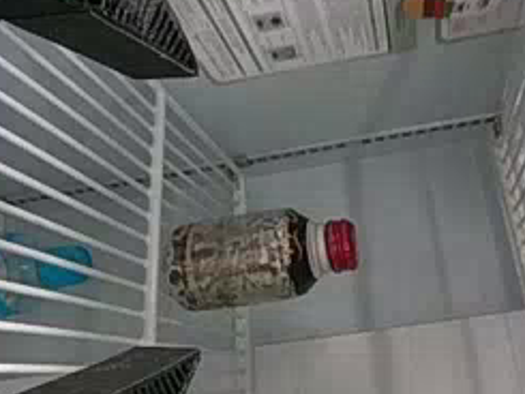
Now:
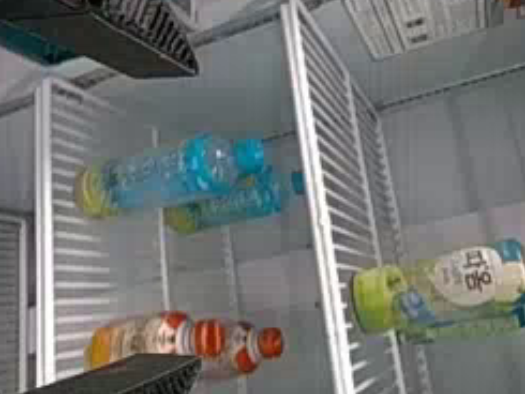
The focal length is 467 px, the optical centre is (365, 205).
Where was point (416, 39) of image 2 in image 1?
[278, 54]
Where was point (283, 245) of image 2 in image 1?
[70, 357]
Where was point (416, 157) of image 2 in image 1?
hidden
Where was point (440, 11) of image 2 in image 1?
[308, 5]
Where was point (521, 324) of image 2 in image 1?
out of view
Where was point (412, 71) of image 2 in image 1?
[283, 111]
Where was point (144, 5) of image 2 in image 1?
on the gripper
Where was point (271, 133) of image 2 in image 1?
[75, 183]
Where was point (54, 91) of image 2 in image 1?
out of view
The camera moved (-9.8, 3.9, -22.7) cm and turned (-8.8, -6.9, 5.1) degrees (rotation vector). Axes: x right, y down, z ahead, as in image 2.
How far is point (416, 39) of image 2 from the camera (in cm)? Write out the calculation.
Same point in image 1: (278, 54)
Lens distortion: small
Corrected for the turn = (278, 54) rotated by (8.8, 6.9, -5.1) degrees = (315, -20)
Parallax in x = 315 - 416 = -101 px
Pixels from centre = 315 - 365 = -50 px
Depth = (focal length * move right - pixels from centre * move ahead) / parallax = (467 * (-9.8) - (-50) * (-22.7)) / (-101) = (-4576.6 - 1135) / (-101) = -5711.6 / (-101) = 56.6 cm
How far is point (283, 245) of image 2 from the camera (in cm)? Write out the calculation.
Same point in image 1: (70, 357)
Lens distortion: small
Corrected for the turn = (70, 357) rotated by (8.8, 6.9, -5.1) degrees = (163, 295)
Parallax in x = 163 - 283 = -120 px
Pixels from centre = 163 - 365 = -202 px
Depth = (focal length * move right - pixels from centre * move ahead) / parallax = (467 * (-9.8) - (-202) * (-22.7)) / (-120) = (-4576.6 - 4585.4) / (-120) = -9162 / (-120) = 76.3 cm
